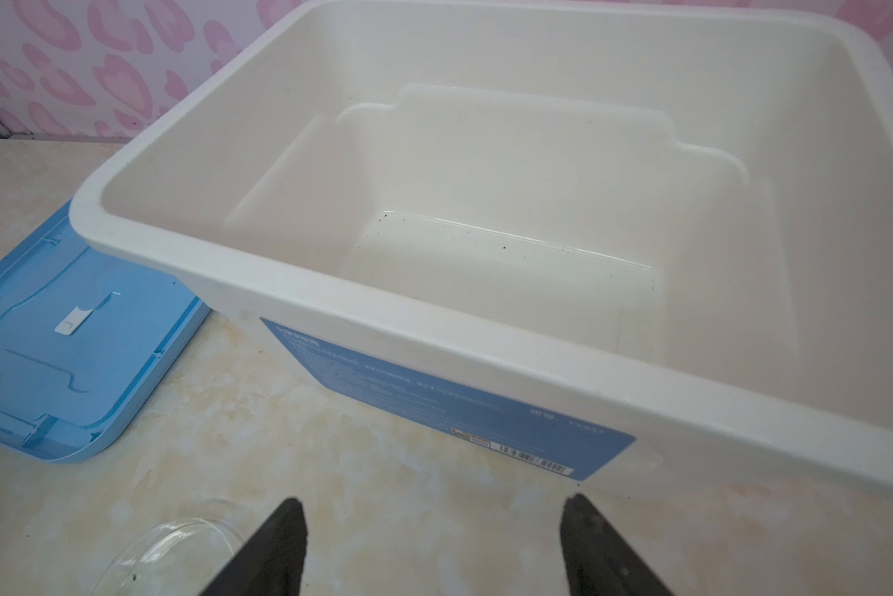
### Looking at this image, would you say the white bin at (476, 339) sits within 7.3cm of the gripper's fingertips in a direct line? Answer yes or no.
yes

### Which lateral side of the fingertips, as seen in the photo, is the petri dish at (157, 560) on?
left

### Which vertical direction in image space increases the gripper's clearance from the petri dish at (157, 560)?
up

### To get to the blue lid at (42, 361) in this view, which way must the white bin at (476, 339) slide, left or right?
left

